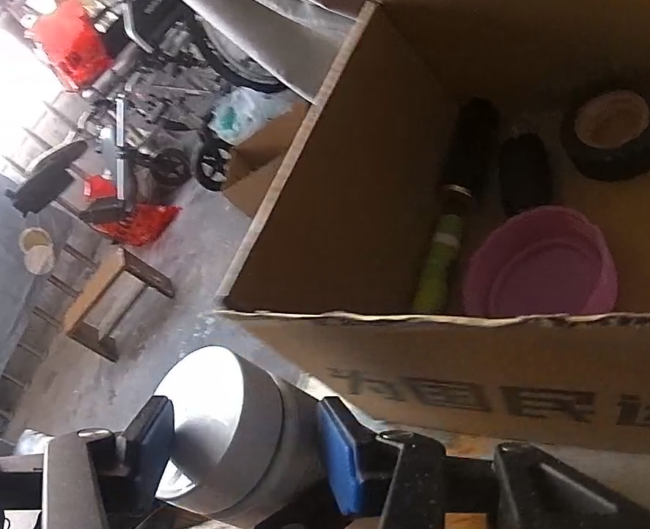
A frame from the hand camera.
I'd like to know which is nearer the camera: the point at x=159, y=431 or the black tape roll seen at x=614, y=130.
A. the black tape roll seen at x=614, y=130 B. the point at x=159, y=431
B
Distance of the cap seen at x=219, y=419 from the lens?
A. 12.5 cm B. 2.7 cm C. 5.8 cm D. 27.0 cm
A
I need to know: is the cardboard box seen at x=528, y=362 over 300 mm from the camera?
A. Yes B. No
B
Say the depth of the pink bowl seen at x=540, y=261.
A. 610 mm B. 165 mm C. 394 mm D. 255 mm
D
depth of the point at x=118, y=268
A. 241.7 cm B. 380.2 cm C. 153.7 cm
C
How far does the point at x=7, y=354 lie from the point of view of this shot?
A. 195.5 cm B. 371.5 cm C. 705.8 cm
A
